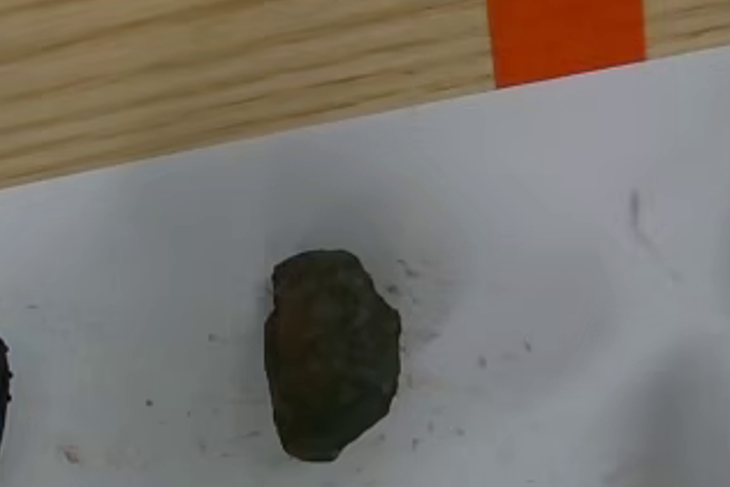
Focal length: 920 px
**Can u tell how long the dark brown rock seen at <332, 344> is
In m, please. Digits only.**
0.031

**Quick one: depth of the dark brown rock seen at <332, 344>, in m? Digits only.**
0.127

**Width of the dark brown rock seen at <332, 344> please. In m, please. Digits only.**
0.020

